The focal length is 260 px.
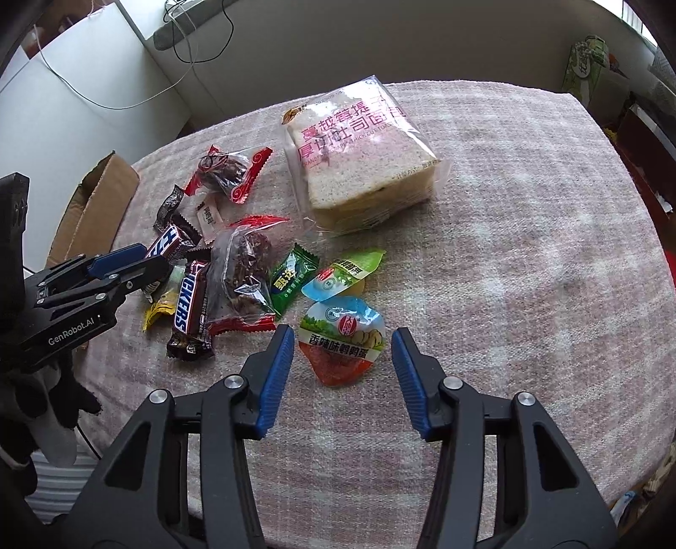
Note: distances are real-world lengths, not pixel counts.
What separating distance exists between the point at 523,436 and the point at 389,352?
87 mm

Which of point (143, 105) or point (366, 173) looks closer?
point (366, 173)

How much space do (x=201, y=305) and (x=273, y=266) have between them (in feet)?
0.179

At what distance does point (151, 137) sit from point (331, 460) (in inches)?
29.61

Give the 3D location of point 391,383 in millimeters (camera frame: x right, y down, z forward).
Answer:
(27, 59, 122)

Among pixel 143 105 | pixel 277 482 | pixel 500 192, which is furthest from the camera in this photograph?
pixel 143 105

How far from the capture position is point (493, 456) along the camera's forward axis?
0.300ft

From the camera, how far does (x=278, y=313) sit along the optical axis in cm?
14.0

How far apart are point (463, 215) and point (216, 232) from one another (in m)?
0.182

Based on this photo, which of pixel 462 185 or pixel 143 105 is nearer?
pixel 462 185

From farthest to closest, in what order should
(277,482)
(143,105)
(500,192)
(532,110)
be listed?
(143,105)
(532,110)
(500,192)
(277,482)

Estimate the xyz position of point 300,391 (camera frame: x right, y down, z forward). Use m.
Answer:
(-0.021, 0.068, 0.130)

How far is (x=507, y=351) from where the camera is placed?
4.39 inches

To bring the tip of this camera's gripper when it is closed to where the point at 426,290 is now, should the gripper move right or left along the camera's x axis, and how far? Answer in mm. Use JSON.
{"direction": "right", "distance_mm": 47}

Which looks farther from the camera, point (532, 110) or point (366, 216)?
point (532, 110)

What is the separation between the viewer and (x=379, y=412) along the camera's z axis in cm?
11.7

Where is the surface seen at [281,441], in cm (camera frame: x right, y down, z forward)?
(-3.3, 9.8, 12.1)

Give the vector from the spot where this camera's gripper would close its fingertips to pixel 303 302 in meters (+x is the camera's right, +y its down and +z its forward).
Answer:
(-0.022, -0.016, 0.024)

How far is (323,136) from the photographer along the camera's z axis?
0.156m

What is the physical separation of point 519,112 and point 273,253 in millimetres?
263

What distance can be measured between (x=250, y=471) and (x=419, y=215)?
0.632ft

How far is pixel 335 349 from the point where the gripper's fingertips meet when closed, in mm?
10

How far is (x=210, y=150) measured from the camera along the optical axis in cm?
20.9

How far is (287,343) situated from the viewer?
0.104 metres

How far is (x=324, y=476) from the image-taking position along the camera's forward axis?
0.351 ft

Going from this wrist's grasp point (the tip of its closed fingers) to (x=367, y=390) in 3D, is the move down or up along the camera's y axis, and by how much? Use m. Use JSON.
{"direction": "down", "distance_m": 0.027}

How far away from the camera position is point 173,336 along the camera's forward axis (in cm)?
15.3
